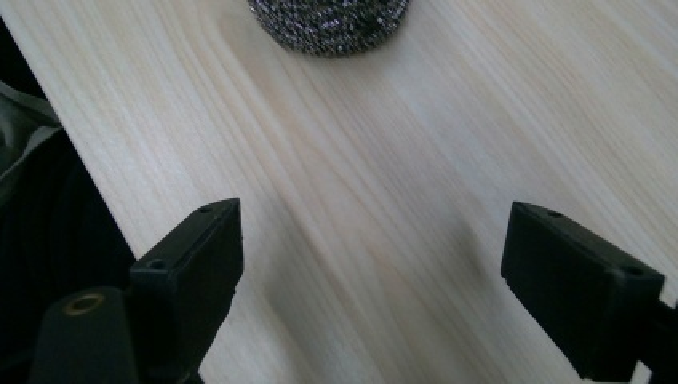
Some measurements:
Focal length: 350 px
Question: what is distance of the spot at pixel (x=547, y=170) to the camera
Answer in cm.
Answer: 11.9 cm from the camera.

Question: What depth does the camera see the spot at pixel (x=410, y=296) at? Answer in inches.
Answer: 4.5 in or so.

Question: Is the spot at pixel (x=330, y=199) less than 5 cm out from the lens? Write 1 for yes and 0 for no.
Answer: 0

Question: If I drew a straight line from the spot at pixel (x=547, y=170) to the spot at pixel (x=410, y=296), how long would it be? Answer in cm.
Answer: Close to 6.4 cm.

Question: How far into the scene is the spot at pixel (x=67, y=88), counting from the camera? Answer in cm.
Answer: The camera is 12.9 cm from the spot at pixel (x=67, y=88).

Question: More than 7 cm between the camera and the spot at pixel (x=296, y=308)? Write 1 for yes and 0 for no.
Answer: 1

